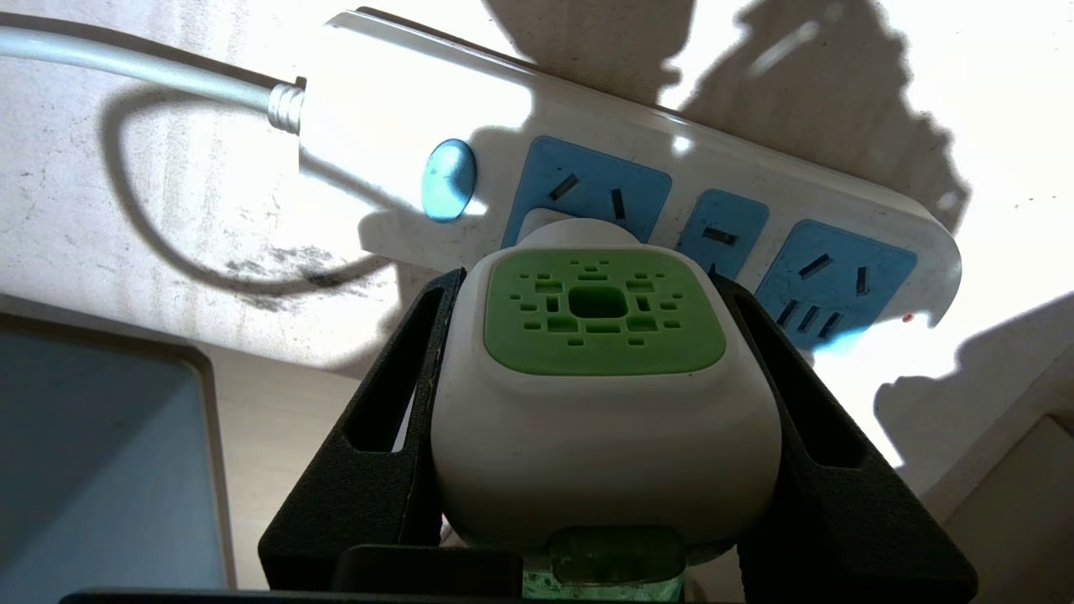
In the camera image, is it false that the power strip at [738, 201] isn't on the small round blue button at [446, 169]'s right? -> Yes.
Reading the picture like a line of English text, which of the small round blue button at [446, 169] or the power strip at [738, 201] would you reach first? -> The small round blue button.
